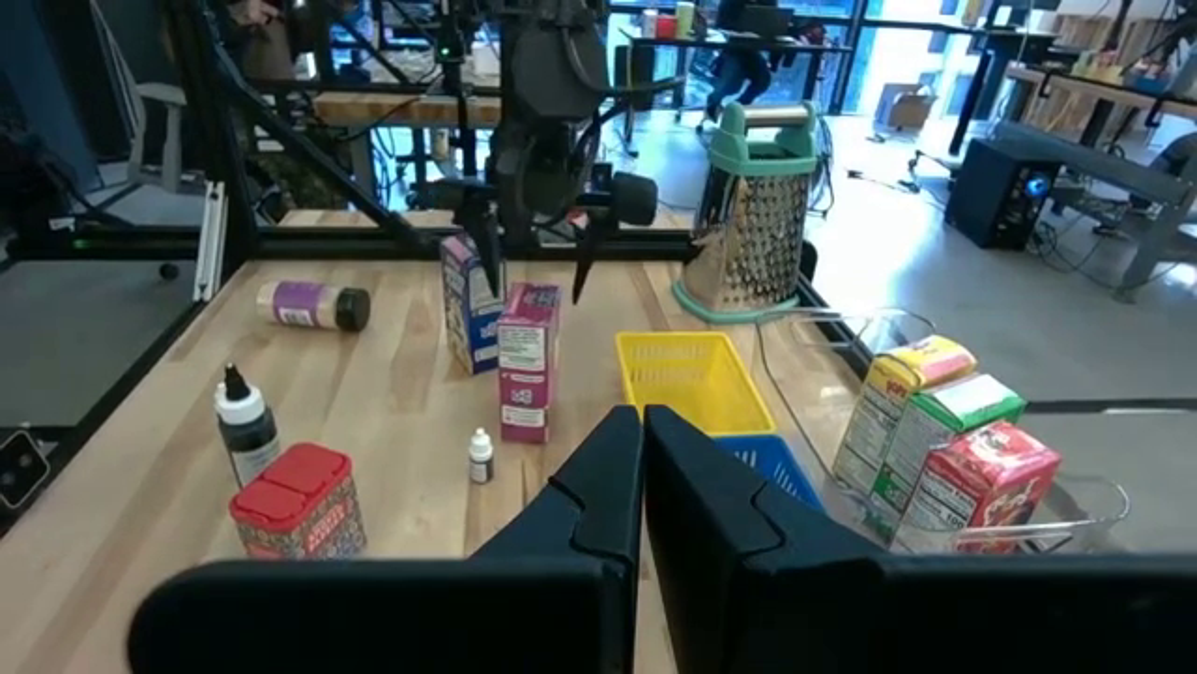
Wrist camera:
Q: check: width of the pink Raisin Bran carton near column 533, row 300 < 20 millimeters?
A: no
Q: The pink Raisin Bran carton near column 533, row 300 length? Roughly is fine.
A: 136 millimeters
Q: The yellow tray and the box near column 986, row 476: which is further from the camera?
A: the yellow tray
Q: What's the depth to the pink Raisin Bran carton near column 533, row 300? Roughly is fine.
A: 496 millimeters
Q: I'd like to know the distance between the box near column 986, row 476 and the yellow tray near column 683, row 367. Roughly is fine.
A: 297 millimeters
